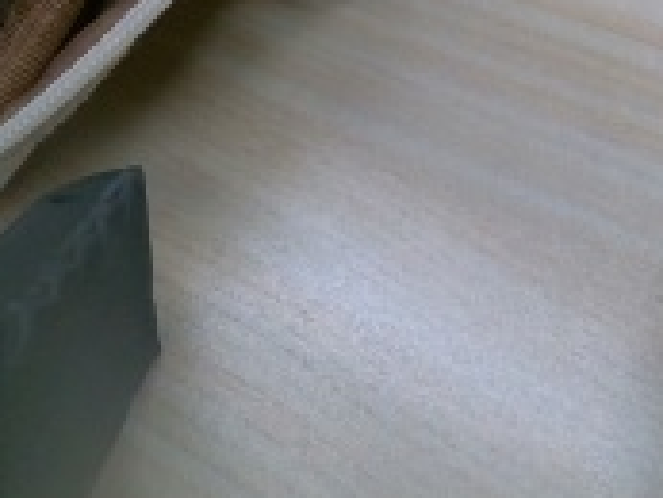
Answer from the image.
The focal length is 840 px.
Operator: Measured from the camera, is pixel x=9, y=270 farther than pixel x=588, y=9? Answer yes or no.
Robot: No
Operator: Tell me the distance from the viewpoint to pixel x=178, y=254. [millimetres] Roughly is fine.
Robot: Maybe 122 millimeters.
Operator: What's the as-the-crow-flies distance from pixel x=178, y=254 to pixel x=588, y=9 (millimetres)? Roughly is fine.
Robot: Best guess: 76 millimeters.
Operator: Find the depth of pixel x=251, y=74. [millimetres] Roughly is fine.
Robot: I'd say 132 millimeters.
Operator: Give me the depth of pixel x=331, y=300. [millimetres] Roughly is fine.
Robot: Somewhere near 116 millimeters.
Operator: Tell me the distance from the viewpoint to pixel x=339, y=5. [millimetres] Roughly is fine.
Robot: Approximately 135 millimeters.
